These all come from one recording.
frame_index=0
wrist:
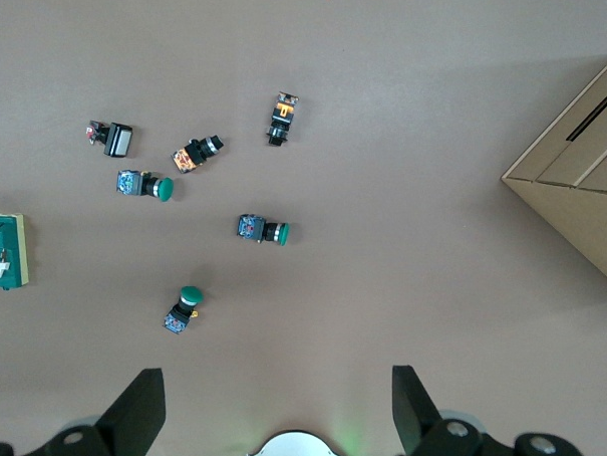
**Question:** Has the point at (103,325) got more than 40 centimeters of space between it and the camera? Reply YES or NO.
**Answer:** YES.

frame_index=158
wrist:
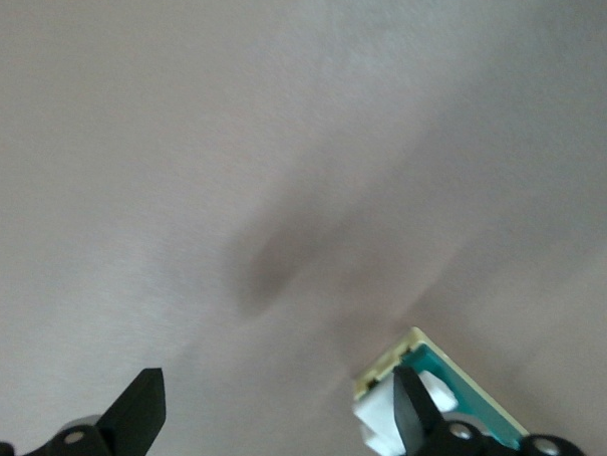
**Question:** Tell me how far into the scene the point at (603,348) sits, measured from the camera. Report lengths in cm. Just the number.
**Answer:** 18.6

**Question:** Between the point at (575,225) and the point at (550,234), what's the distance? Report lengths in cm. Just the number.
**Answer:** 1.2

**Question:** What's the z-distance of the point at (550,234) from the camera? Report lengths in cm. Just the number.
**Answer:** 17.7

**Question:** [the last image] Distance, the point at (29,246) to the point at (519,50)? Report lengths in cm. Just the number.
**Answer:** 24.6

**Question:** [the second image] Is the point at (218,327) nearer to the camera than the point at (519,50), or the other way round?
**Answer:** point at (519,50)

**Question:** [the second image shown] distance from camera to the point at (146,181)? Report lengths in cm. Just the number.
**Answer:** 18.3

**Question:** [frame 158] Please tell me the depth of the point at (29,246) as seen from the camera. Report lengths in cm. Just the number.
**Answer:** 19.3

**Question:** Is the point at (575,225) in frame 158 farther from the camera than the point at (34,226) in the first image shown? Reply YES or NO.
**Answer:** NO.

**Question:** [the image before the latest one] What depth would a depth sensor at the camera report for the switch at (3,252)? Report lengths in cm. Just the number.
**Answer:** 62.2

